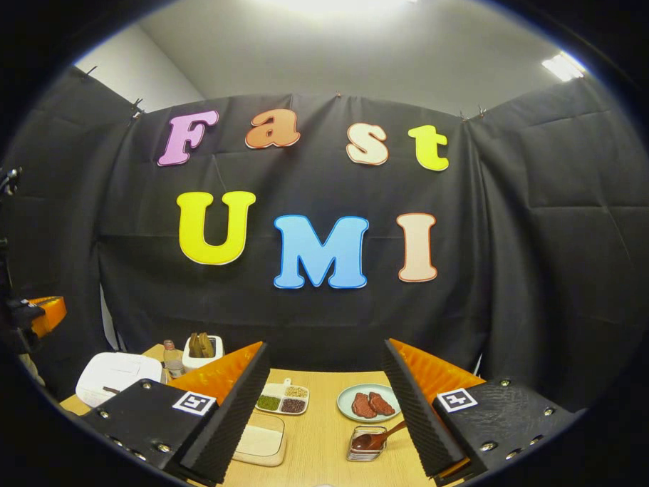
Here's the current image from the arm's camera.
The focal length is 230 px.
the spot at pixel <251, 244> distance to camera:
0.834m.
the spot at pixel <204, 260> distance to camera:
0.795m.
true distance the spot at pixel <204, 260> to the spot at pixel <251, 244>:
0.199m.
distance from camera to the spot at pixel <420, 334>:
0.822m.
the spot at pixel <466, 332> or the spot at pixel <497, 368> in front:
The spot at pixel <497, 368>.
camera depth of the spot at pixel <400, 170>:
0.926m.
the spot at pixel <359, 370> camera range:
0.814m.
